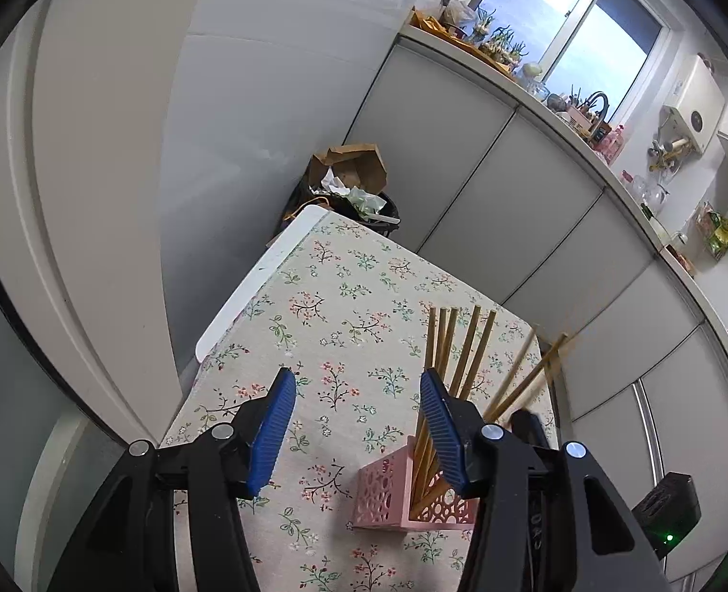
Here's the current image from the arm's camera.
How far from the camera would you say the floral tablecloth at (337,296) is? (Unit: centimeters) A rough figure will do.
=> Estimated at 42 cm.
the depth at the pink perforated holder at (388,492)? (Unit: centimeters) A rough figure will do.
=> Close to 20 cm.
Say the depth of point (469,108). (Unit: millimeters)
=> 694 mm or so.
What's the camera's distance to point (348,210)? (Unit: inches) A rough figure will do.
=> I'd estimate 25 in.
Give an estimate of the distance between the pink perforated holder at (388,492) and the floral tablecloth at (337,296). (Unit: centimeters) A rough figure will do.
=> They're about 28 cm apart.
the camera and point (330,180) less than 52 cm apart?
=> Nope.
